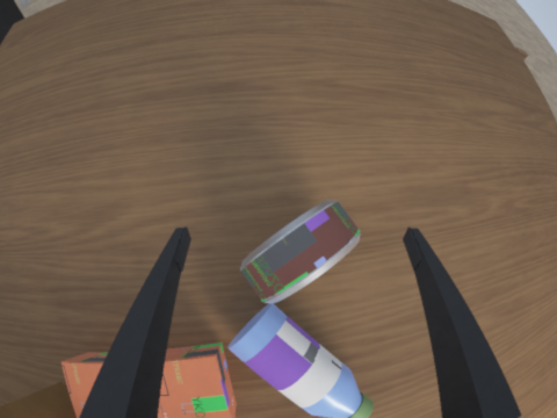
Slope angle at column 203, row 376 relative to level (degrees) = 0
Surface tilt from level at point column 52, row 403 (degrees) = 90
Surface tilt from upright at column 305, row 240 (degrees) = 85
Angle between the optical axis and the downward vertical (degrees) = 17
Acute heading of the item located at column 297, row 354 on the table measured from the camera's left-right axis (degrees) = 43
